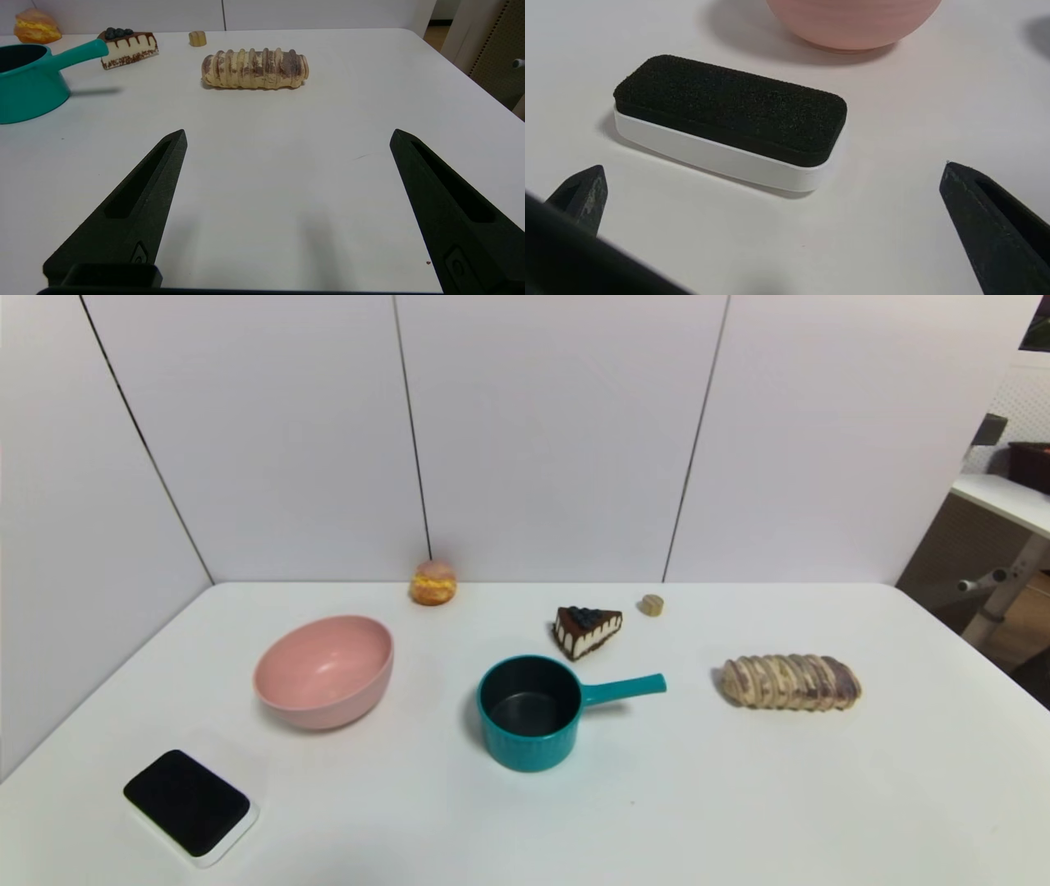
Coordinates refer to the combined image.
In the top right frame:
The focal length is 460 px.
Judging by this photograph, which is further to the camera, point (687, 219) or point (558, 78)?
point (558, 78)

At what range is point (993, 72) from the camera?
1.166 ft

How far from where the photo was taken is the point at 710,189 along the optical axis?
240 mm

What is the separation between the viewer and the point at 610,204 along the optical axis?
0.225 metres

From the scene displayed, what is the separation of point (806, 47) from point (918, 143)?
12.9cm

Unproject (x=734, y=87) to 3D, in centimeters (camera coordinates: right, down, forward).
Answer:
(-3.0, -3.3, 25.8)

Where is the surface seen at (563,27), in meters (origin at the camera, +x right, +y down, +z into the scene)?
(-0.186, -0.100, 0.369)

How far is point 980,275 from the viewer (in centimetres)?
10.8

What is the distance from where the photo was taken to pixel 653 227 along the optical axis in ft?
0.712

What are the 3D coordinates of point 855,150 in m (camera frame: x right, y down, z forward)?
(0.039, 0.002, 0.275)

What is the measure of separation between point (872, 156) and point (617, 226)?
0.147 metres

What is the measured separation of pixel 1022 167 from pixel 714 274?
0.186 meters

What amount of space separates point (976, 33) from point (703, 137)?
0.272 meters

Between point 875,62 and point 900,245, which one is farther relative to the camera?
point 875,62

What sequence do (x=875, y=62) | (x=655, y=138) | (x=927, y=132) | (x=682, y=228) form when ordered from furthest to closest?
(x=875, y=62) → (x=927, y=132) → (x=655, y=138) → (x=682, y=228)

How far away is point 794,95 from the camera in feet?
0.838

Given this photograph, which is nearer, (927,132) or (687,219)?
(687,219)

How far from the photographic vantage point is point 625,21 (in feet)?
1.254

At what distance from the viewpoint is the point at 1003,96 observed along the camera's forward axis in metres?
0.331

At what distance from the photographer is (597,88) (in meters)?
0.304

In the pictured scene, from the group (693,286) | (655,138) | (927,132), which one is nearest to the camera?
(693,286)

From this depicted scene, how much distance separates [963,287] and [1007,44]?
25.1 cm

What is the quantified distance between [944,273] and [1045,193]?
0.088 meters
